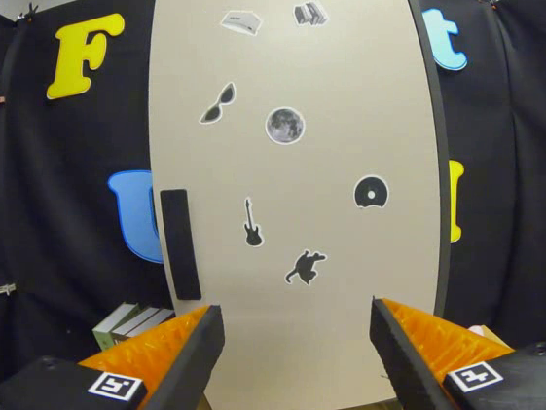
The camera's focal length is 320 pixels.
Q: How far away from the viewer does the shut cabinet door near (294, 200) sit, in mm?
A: 337 millimeters
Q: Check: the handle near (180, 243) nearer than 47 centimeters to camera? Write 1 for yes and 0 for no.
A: 1
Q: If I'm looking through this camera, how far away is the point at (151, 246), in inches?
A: 32.7 inches
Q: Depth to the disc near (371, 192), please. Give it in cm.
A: 33.2 centimeters
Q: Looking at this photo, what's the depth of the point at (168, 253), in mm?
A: 335 millimeters
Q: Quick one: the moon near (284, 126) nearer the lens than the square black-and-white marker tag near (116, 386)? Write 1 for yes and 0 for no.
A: 0
